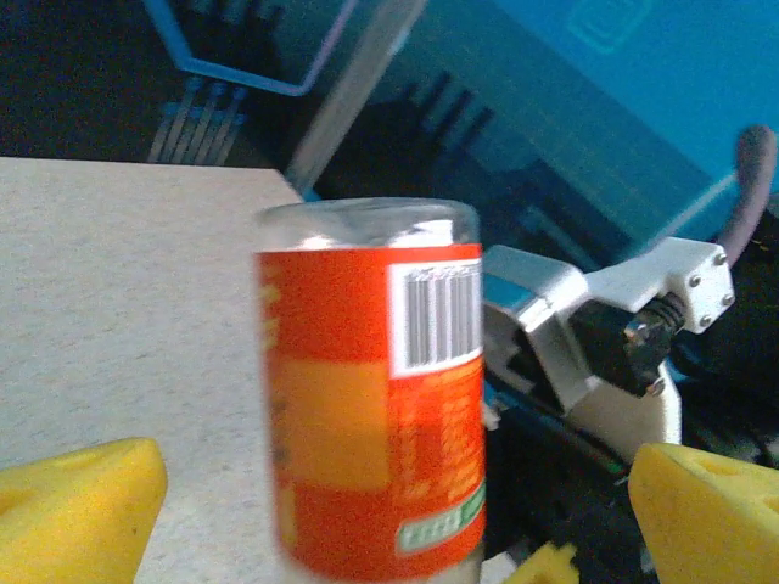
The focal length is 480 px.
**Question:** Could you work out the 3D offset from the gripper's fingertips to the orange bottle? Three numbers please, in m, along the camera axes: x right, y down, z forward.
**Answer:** (-0.006, -0.011, 0.006)

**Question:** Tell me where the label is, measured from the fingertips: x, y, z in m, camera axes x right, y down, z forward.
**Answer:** (-0.014, -0.031, 0.005)

